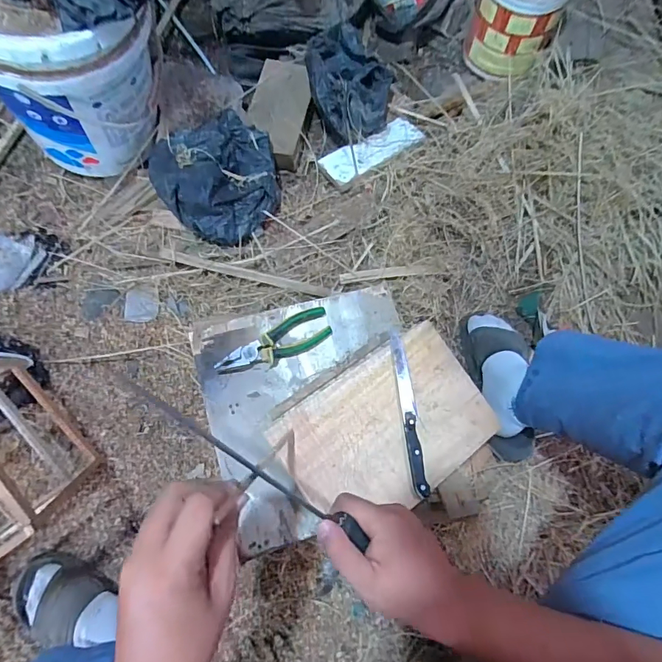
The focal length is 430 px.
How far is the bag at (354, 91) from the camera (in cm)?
91.0
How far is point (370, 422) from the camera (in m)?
0.578
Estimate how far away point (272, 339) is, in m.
0.599
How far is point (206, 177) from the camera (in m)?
0.783
